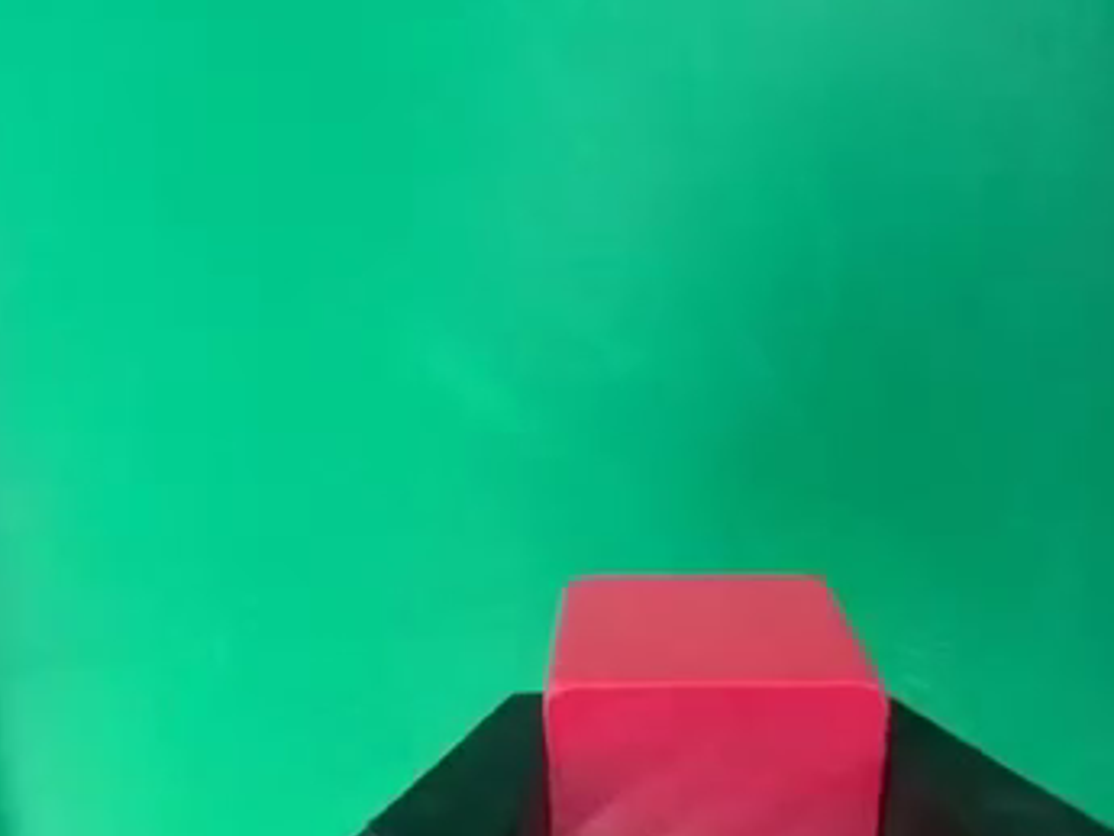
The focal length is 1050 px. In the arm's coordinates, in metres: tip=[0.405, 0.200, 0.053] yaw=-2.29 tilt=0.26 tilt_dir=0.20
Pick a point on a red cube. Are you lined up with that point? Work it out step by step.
Red cube: at (715, 773)
Going straight down, the gripper lands at: (725, 741)
Gap right in the picture: about 0.001 m
Gap up in the picture: about 0.005 m, ignoring height (the point only appears below the landing spot because of the viewpoint)
Picture right, in the arm's axes = (cos(yaw), sin(yaw)) = (cos(-2.29), sin(-2.29)) = (-0.659, -0.752)
Picture up, in the arm's axes = (-sin(yaw), cos(yaw)) = (0.752, -0.659)
Move = gap right * picture right + gap up * picture up = 0.001 * (-0.659, -0.752) + 0.005 * (0.752, -0.659) = (0.003, -0.004) m
Goal = tip + move = (0.405, 0.200) + (0.003, -0.004) = (0.408, 0.196) m
Length of the move = sqrt(0.003^2 + (-0.004)^2) = 0.005 m
Lined up (within 0.02 m)? 0.005 < 0.02, so yes
